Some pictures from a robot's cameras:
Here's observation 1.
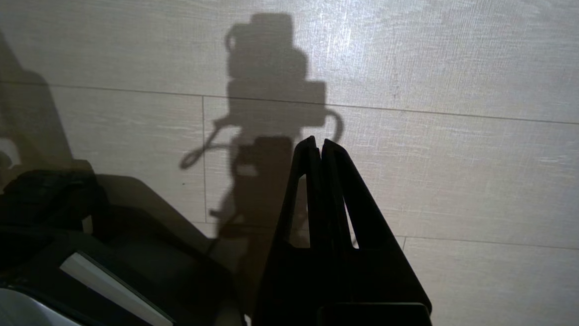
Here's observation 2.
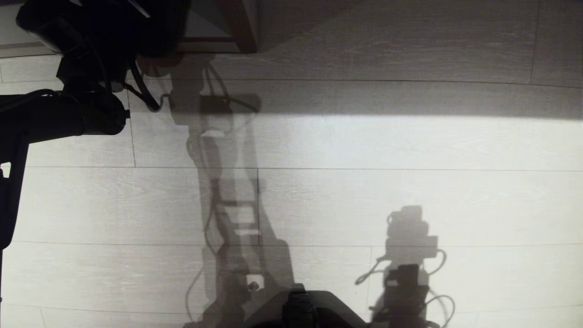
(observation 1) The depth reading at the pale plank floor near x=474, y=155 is 44.8 cm.
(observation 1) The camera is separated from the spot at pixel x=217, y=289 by 48.6 cm.
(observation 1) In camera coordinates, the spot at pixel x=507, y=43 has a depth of 39.4 cm.
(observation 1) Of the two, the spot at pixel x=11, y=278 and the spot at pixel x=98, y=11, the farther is the spot at pixel x=98, y=11.
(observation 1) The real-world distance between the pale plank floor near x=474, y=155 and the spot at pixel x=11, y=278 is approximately 52.1 cm.
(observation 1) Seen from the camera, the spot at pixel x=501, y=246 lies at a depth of 50.1 cm.
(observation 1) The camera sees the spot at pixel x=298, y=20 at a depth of 39.7 cm.
